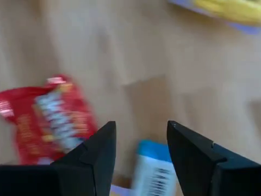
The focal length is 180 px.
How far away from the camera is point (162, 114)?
0.472 feet

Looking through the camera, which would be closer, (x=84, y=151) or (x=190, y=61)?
(x=84, y=151)

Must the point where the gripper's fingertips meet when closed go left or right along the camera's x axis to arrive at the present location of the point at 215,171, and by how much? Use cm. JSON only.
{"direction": "right", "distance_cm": 1.9}

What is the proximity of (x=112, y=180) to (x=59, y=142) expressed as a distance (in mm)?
52

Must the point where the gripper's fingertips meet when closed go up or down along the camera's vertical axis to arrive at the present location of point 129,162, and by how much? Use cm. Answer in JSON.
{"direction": "down", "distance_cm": 3.3}

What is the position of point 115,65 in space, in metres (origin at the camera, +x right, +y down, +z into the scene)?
(-0.012, -0.027, 0.147)

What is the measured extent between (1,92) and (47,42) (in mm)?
55

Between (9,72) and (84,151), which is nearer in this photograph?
(84,151)

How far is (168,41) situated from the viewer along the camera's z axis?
0.482 ft

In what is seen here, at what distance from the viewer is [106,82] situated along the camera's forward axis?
14.7 cm

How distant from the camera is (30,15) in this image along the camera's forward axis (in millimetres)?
152

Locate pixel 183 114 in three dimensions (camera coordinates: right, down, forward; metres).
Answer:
(0.043, 0.013, 0.143)

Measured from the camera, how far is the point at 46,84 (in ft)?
0.484

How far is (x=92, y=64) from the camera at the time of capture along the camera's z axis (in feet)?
0.485

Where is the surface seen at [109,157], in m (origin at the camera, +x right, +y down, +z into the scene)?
(-0.010, 0.028, 0.082)

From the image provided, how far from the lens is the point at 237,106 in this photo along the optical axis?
0.468 ft

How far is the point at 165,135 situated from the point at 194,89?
44 millimetres

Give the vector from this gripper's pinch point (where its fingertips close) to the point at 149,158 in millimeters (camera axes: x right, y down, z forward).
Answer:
(5, 27, 24)

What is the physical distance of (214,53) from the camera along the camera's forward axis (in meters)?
0.145

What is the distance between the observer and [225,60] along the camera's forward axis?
0.145 m

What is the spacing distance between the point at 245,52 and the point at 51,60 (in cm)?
16.1

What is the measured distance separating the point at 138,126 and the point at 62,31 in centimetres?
10.3

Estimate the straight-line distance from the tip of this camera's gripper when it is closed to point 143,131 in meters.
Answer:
0.035

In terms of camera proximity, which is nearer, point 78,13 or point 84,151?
point 84,151

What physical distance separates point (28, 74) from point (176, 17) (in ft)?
0.440
